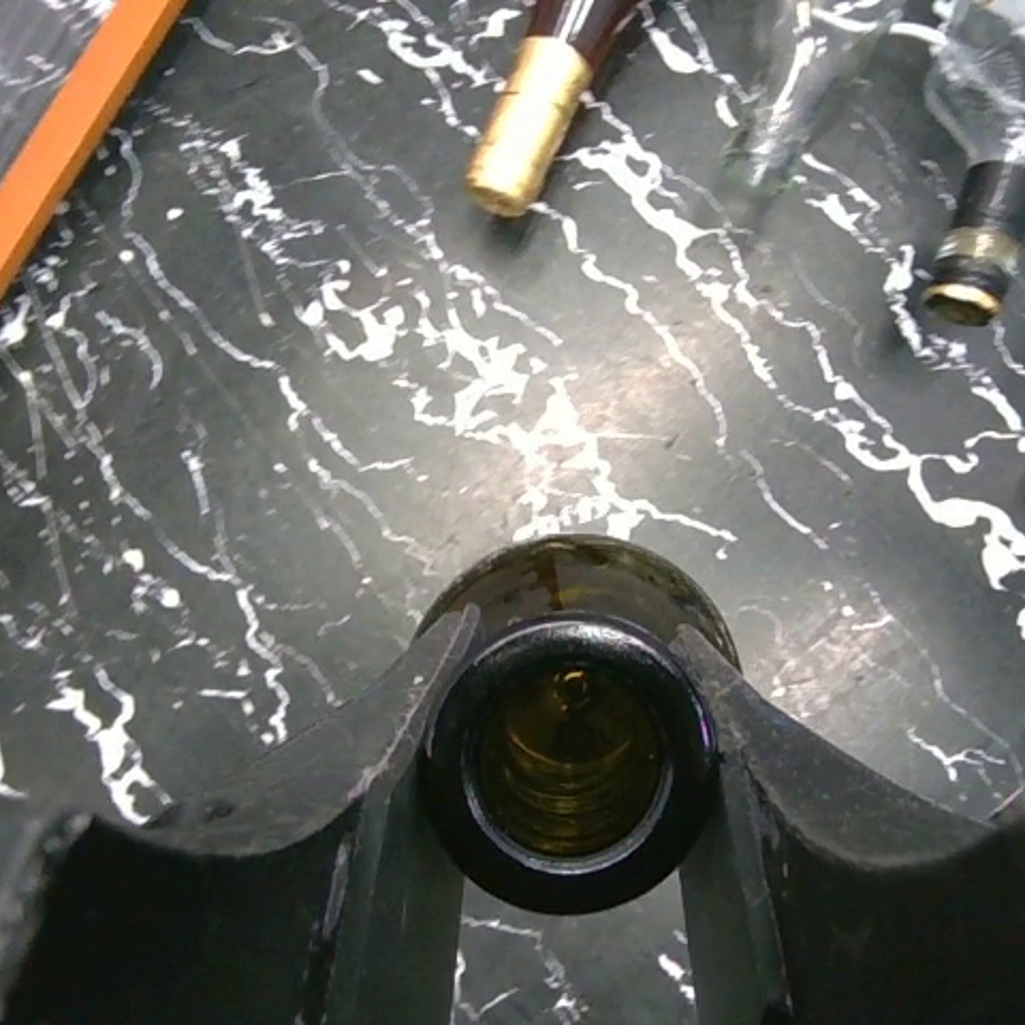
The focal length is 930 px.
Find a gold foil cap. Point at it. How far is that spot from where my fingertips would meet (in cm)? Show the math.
Where the fingertips would meet: at (570, 631), depth ≈ 14.9 cm
Gold foil cap: at (537, 107), depth ≈ 35.0 cm
Ahead = object depth - fingertip depth = 35.0 - 14.9 = 20.1 cm
Right of the fingertips ≈ -1.6 cm
Down from the fingertips ≈ -17.5 cm
Straight-line distance = √(ahead² + right² + down²) = √(20.1² + (-1.6)² + (-17.5)²) = 26.7 cm
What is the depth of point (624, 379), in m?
0.390
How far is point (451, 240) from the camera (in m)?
0.392
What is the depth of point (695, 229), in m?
0.397
